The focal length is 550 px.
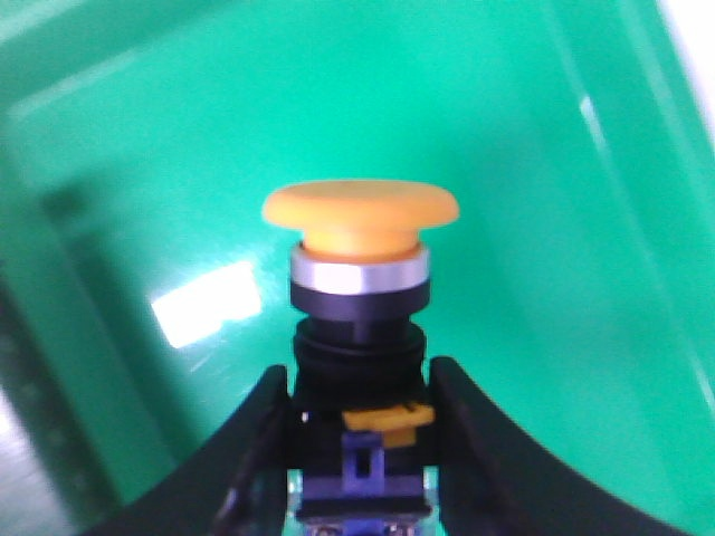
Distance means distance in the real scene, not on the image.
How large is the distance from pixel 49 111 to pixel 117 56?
36 mm

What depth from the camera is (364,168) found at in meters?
0.236

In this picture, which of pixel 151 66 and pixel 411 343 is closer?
pixel 411 343

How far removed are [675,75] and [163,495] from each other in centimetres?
22.3

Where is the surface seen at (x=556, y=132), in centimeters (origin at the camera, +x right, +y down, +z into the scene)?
(8.8, -5.3, 24.0)

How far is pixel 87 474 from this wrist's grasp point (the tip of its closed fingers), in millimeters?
111

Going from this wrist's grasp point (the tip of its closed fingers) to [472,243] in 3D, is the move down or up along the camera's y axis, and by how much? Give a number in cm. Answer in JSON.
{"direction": "up", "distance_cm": 3.7}

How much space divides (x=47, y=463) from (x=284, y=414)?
111 millimetres

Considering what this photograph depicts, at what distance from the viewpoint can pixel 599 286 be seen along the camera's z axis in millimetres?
244

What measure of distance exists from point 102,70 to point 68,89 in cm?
1.5

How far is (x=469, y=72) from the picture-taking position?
237mm

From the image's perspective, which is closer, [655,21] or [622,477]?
[655,21]

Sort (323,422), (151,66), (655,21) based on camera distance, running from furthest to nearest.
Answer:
(151,66) → (655,21) → (323,422)

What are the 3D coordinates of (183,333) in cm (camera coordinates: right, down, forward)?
(-7.2, 3.3, 23.2)

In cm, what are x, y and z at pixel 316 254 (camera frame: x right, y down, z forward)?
(-0.7, 0.0, 10.1)

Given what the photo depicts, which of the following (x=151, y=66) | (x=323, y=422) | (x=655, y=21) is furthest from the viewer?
(x=151, y=66)

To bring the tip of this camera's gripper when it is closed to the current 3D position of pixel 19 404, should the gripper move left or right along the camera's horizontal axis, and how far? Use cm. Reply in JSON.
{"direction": "left", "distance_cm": 10.2}

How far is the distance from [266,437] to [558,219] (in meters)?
0.193

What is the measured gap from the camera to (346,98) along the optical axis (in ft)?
0.769

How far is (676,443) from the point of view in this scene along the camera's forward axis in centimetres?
24.7

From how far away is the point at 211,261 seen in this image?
0.233 m

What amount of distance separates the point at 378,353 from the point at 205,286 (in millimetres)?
148

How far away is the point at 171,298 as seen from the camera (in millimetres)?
232

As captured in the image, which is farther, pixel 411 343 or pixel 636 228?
pixel 636 228

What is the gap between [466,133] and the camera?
0.238 metres

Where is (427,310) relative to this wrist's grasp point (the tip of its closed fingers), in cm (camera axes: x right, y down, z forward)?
(2.9, -0.8, 12.0)

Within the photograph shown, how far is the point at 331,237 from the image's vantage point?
0.327 ft
